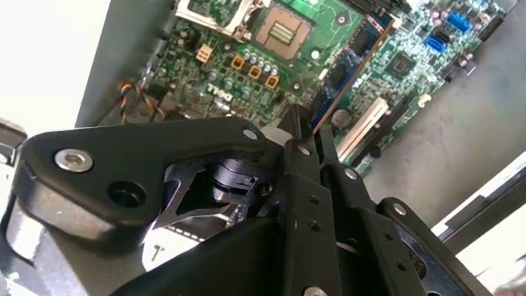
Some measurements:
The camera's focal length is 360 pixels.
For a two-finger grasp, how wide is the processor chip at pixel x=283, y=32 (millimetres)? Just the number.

40

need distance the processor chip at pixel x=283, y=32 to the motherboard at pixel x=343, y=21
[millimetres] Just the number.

54

